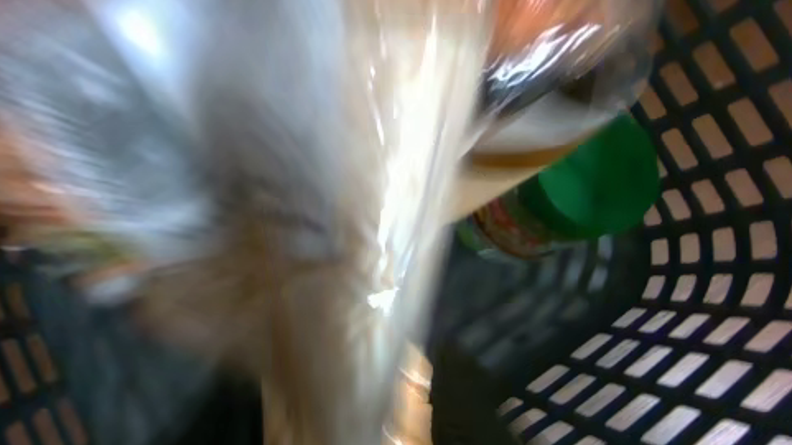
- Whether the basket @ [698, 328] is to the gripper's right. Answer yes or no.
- yes
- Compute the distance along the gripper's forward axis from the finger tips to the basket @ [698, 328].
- approx. 0.145 m
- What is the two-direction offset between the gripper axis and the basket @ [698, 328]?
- right: 0.173 m / down: 0.120 m
